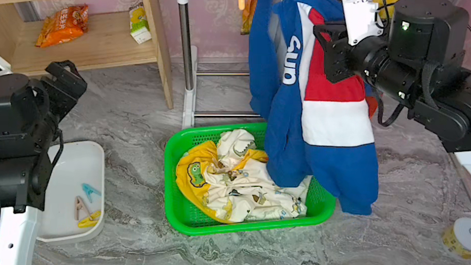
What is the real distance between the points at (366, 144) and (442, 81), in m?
0.235
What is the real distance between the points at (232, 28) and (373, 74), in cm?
72.4
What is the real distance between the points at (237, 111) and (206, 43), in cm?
25.4
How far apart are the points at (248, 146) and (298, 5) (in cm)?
37.5
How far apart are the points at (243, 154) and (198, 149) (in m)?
0.125
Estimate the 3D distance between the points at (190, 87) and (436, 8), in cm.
74.1
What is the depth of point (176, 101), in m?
1.128
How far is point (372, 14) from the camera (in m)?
0.474
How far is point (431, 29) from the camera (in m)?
0.389
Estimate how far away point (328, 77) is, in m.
0.524
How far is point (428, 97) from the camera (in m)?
0.395
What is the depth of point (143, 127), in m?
1.068
